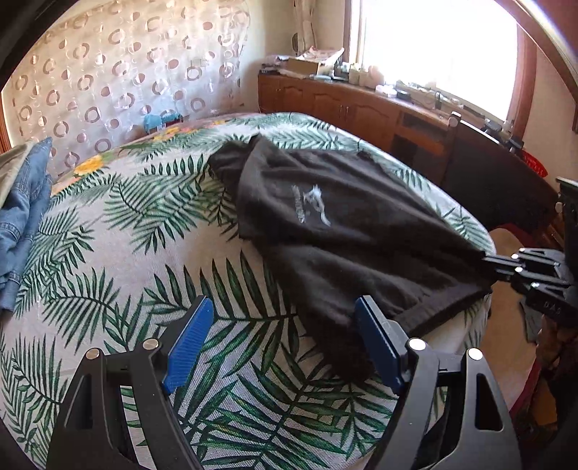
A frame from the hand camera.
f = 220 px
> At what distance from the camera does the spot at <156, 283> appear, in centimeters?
13.6 centimeters
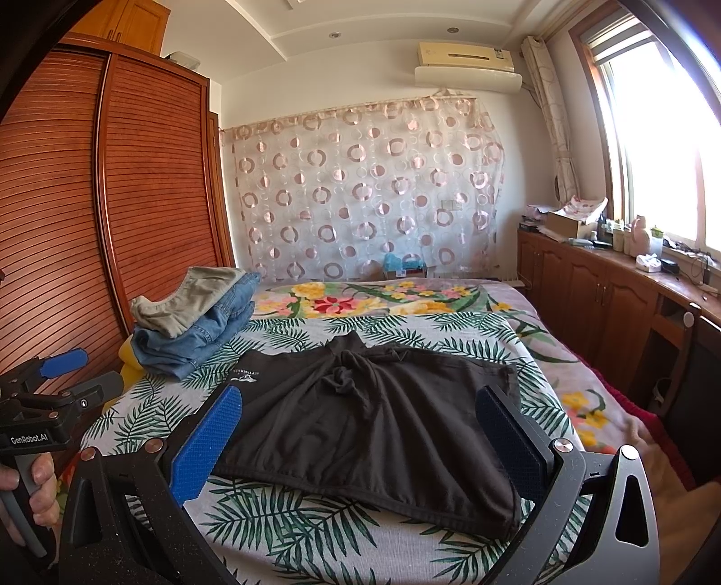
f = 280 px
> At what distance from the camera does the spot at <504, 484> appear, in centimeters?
17.6 centimeters
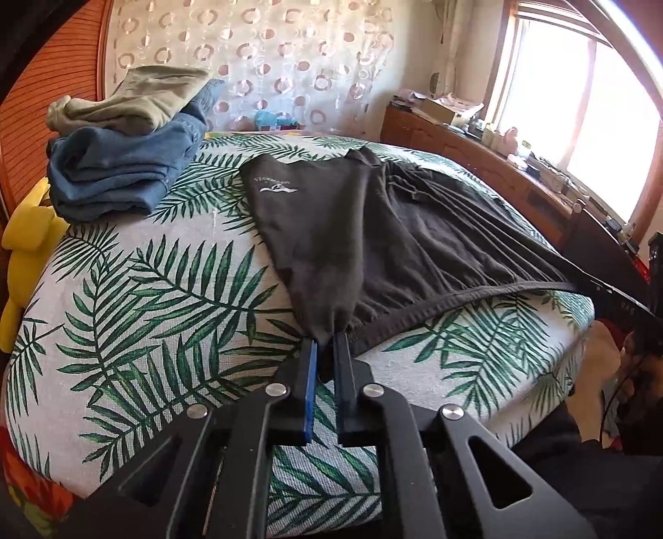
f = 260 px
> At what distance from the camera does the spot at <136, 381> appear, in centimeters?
9.2 centimeters
